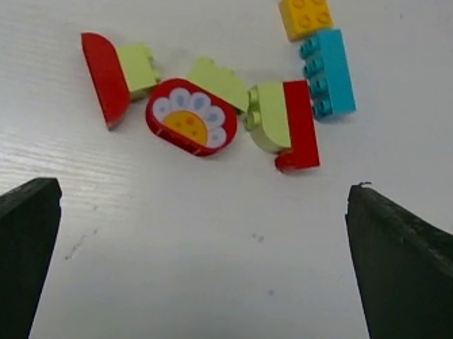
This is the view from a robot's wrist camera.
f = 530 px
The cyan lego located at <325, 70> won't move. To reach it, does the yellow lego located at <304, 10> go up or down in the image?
Down

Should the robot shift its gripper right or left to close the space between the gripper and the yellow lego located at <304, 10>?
Right

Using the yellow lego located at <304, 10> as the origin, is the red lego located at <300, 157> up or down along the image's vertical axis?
Down

